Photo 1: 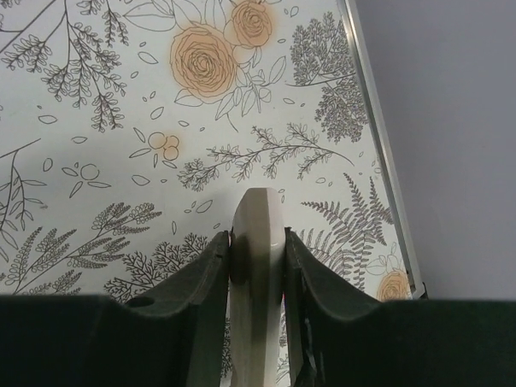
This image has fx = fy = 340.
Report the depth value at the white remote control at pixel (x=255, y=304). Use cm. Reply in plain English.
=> The white remote control at pixel (x=255, y=304) lies at roughly 12.2 centimeters from the camera.
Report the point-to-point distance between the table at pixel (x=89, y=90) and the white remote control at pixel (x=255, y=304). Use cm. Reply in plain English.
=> Measured point to point, the table at pixel (x=89, y=90) and the white remote control at pixel (x=255, y=304) are 12.5 centimeters apart.
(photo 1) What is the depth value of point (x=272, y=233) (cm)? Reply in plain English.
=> From where the picture was taken, point (x=272, y=233) is about 12.2 centimeters away.
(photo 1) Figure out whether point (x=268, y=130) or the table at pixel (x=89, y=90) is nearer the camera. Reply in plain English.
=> Between the table at pixel (x=89, y=90) and point (x=268, y=130), the one more in the foreground is the table at pixel (x=89, y=90).
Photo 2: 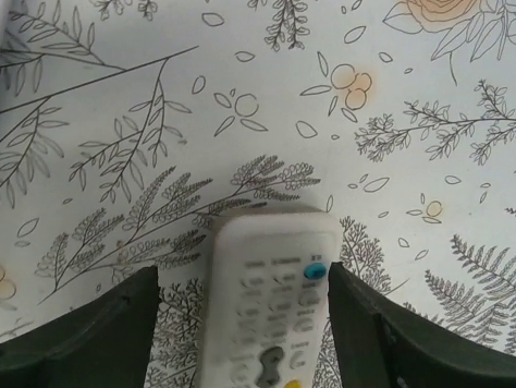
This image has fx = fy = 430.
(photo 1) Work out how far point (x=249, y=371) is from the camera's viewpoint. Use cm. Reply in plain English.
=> Measured from the camera, point (x=249, y=371) is 12.9 centimeters away.
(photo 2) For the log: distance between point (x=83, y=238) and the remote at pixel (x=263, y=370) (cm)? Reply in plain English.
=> In the real scene, point (x=83, y=238) and the remote at pixel (x=263, y=370) are separated by 8.1 centimeters, point to point.
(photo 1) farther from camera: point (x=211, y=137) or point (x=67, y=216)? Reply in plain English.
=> Comparing point (x=211, y=137) with point (x=67, y=216), the object at greater depth is point (x=211, y=137).
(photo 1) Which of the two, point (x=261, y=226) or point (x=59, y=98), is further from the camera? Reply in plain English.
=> Checking point (x=261, y=226) against point (x=59, y=98), the farther from the camera turns out to be point (x=59, y=98).
